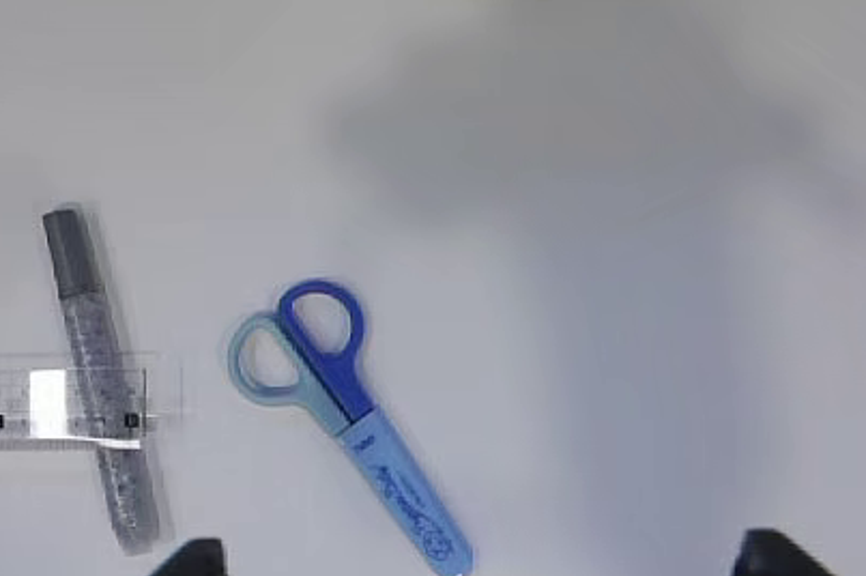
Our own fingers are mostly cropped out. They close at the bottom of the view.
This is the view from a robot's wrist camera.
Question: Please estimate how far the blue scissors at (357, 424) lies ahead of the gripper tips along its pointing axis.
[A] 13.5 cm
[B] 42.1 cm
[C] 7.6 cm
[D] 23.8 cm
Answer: [D] 23.8 cm

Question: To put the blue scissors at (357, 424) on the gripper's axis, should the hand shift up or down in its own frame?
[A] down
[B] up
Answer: [A] down

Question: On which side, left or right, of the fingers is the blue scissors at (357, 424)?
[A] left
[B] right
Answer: [A] left

